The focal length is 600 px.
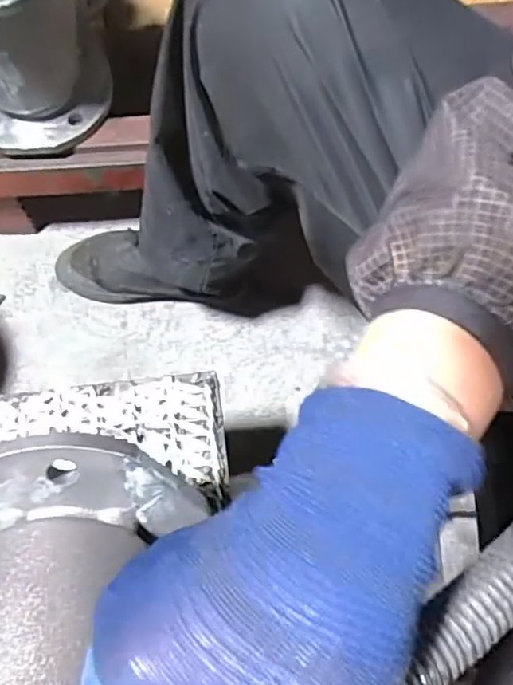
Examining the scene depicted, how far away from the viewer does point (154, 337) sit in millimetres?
721

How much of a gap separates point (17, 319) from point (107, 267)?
137mm

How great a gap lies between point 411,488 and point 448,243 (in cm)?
8.0

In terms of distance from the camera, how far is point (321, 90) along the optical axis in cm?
30.5

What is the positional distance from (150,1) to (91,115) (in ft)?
0.73

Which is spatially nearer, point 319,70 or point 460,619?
point 460,619

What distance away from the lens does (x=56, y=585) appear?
278 millimetres

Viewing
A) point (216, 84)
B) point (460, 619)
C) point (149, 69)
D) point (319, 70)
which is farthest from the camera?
point (149, 69)

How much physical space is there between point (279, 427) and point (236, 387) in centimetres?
6.8

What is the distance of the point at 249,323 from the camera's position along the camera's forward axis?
2.409ft

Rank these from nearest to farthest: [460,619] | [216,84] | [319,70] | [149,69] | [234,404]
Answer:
[460,619], [319,70], [216,84], [234,404], [149,69]

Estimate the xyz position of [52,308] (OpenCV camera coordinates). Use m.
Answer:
(-0.257, -0.043, 0.727)

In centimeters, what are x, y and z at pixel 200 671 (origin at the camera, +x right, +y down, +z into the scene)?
(-1.4, 7.9, 14.4)

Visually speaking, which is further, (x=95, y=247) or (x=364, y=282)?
(x=95, y=247)

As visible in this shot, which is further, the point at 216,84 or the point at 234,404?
the point at 234,404

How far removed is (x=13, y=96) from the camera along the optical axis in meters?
0.61

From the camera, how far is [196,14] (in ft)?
1.06

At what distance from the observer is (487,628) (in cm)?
19.2

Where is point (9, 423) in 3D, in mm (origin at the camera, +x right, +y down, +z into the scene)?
(-201, 66, 470)

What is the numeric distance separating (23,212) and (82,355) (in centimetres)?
18.9

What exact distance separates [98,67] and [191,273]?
1.058 ft

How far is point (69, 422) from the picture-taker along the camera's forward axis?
0.47m

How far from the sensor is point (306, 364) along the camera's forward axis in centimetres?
72.1
